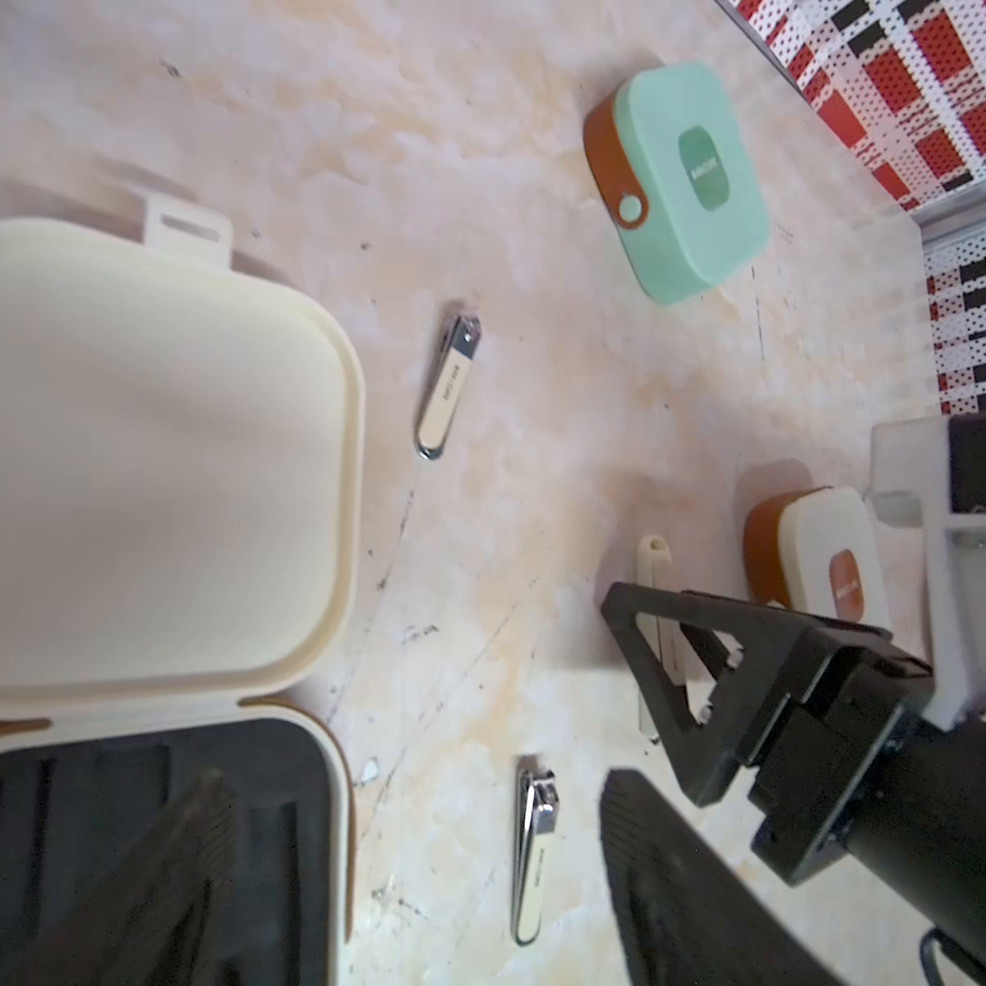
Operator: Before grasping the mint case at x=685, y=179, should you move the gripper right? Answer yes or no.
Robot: yes
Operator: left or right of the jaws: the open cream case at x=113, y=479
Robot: left
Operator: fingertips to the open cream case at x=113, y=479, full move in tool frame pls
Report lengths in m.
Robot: left: 0.081 m, then up: 0.022 m, then forward: 0.072 m
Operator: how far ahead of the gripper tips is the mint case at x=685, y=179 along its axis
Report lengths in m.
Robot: 0.251 m
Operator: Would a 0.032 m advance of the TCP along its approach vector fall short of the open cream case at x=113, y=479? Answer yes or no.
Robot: yes
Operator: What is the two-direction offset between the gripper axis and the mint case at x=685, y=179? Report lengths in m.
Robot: right: 0.136 m, then up: 0.092 m
